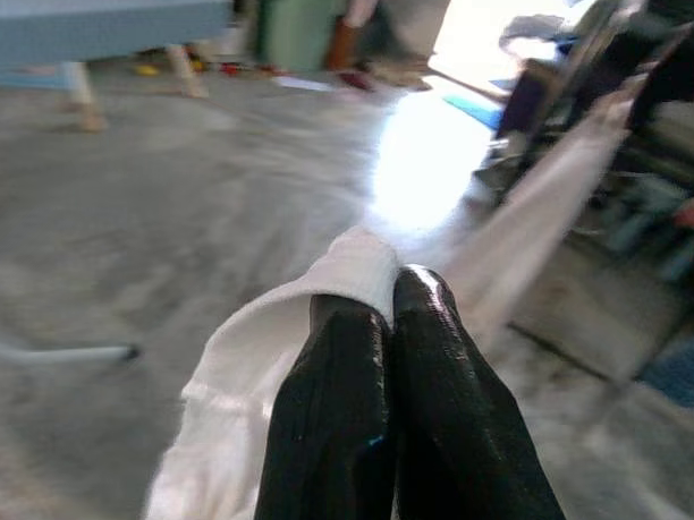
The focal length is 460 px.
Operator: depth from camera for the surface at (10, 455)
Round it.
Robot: 80 centimetres.
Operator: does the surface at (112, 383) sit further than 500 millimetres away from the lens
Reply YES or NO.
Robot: YES.
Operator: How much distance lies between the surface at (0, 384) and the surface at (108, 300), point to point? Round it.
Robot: 24 centimetres.
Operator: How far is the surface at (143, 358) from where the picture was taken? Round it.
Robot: 93 centimetres.
